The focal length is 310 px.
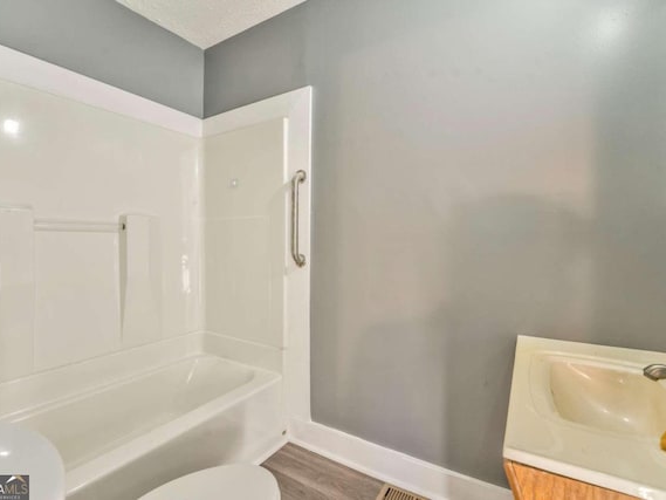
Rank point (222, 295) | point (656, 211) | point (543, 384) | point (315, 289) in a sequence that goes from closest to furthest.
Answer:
point (543, 384)
point (656, 211)
point (315, 289)
point (222, 295)

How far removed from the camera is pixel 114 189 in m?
1.74

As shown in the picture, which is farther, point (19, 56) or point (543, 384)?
point (19, 56)

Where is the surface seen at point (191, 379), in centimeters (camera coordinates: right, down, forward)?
(-91, 83, 197)

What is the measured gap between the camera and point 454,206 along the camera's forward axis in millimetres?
1377

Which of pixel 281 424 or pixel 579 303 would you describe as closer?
pixel 579 303

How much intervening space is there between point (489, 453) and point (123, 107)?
2.57 metres

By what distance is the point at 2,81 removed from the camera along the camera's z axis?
4.44ft

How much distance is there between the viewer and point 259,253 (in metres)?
1.92

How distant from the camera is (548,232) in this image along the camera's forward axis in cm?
120

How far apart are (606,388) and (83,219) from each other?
235 centimetres

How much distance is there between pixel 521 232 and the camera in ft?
4.08

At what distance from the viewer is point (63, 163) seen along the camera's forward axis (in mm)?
1546

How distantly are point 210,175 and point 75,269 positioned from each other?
3.20 ft

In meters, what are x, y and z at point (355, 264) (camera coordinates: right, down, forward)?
(0.12, 0.07, 1.62)

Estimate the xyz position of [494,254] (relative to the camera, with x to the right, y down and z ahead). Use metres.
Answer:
(0.67, 0.02, 1.30)

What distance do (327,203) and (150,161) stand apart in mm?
1164

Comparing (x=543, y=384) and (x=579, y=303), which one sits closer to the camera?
(x=543, y=384)

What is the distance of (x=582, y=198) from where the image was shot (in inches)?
45.2

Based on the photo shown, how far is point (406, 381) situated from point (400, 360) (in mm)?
101

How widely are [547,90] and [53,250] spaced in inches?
91.5

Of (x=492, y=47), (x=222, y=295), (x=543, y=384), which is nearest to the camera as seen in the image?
(x=543, y=384)

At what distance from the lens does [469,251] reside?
134 cm
